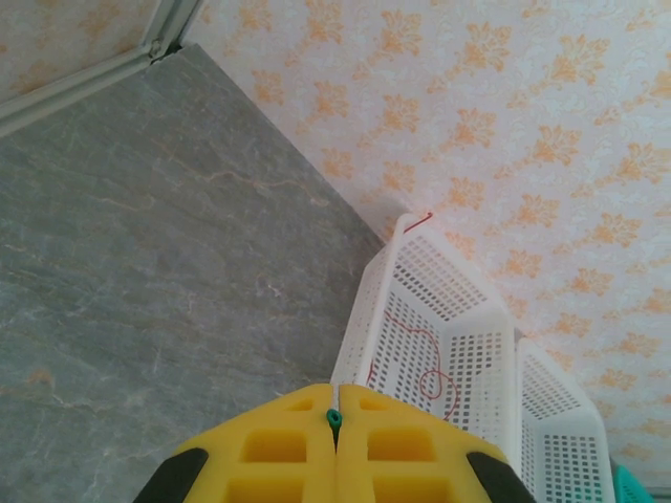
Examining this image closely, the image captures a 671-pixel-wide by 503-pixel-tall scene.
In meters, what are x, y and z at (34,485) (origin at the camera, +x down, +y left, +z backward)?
(0.170, 0.215, -0.298)

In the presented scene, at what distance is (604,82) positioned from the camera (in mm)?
425

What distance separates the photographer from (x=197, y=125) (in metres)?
0.515

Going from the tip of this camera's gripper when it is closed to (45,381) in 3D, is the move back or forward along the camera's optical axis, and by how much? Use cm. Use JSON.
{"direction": "forward", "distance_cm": 23.0}

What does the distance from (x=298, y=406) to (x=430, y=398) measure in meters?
0.565

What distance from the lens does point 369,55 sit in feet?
1.627

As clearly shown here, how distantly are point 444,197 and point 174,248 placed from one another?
36.5cm

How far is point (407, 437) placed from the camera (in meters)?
0.072

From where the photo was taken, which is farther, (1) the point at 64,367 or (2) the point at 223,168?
(2) the point at 223,168

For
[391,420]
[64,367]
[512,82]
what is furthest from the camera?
[512,82]

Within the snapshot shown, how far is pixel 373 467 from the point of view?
0.197ft

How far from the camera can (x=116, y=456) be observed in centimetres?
33.6

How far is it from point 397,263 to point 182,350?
1.090 feet

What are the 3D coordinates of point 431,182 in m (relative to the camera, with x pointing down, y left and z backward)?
(-0.097, -0.141, -0.575)

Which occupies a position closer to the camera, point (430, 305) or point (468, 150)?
point (468, 150)

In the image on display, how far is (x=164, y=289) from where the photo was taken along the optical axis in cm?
41.2

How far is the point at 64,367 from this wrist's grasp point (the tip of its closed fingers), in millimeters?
332

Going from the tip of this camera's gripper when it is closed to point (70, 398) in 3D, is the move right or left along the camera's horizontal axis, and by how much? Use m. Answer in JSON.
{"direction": "left", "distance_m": 0.211}

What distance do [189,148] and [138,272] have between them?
0.173m

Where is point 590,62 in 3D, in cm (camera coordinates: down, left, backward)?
(-19.5, -26.7, -41.8)

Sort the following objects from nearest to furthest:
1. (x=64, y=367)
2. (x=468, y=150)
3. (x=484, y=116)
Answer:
1. (x=64, y=367)
2. (x=484, y=116)
3. (x=468, y=150)

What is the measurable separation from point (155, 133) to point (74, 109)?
0.081 meters

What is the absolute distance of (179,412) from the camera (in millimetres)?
379

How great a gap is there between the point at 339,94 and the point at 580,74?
27.6cm

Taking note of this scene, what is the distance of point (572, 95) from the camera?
17.46 inches

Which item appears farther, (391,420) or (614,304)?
(614,304)

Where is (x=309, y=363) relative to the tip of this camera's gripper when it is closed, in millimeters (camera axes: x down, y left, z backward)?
(97, 26, -398)
